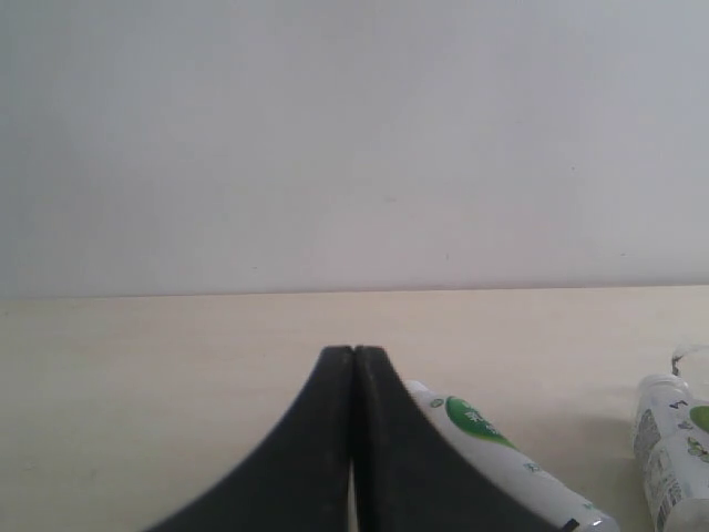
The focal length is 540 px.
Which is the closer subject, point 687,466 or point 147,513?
point 687,466

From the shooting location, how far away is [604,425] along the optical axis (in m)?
0.470

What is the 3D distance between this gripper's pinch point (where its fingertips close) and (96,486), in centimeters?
36.3

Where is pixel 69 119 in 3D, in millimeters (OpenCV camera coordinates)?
(-316, -136, 614)

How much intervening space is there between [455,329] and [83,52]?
1.660 feet

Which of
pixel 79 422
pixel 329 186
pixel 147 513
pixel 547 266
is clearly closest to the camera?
pixel 147 513

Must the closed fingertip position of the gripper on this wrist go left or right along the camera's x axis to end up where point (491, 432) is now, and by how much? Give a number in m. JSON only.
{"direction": "right", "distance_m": 0.091}

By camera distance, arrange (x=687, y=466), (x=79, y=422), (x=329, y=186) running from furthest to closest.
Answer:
(x=329, y=186) > (x=79, y=422) > (x=687, y=466)

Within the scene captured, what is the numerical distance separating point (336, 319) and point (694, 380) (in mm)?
369

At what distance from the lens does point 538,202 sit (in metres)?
0.708

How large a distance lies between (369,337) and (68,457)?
0.303 metres

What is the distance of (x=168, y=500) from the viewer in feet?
1.265

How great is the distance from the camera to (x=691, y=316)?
669 mm

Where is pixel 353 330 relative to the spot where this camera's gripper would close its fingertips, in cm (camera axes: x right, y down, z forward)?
(0.0, 6.9, 49.7)

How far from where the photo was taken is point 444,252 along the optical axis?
723mm

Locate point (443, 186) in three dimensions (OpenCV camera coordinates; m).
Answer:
(0.115, -0.069, 0.687)

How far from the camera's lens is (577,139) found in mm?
679

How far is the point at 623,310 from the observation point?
680mm

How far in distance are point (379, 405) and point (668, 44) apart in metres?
0.710

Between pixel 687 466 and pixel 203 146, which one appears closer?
pixel 687 466

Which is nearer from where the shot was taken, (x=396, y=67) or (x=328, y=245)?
(x=396, y=67)

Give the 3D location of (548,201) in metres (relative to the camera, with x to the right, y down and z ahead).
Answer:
(0.255, -0.052, 0.710)

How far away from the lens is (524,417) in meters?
0.478

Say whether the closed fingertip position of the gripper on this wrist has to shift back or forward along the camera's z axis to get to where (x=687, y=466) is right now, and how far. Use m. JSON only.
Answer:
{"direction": "forward", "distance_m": 0.224}

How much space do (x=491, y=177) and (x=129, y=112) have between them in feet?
1.432

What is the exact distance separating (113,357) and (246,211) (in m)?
0.224

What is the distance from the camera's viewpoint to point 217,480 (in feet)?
1.324
